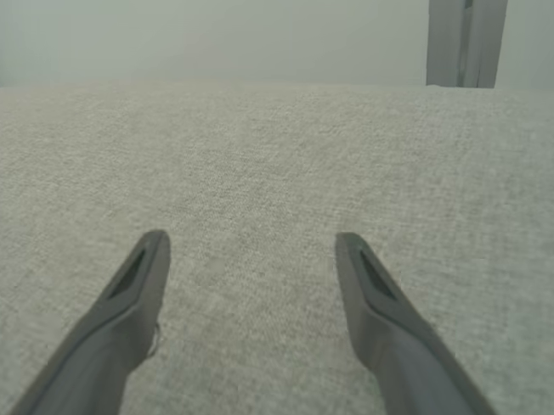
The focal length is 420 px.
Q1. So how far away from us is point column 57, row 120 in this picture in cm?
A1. Around 27.4 cm.

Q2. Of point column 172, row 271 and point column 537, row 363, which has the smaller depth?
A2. Point column 537, row 363, I think.

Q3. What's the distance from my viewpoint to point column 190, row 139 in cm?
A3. The camera is 20.9 cm from point column 190, row 139.

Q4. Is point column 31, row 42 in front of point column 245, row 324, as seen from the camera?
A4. no

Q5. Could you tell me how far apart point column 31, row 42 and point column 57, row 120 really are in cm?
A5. It comes to 63.0 cm.

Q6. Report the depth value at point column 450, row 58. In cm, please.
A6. The depth is 49.8 cm.

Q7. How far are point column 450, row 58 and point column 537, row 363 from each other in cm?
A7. Straight line: 47.6 cm.

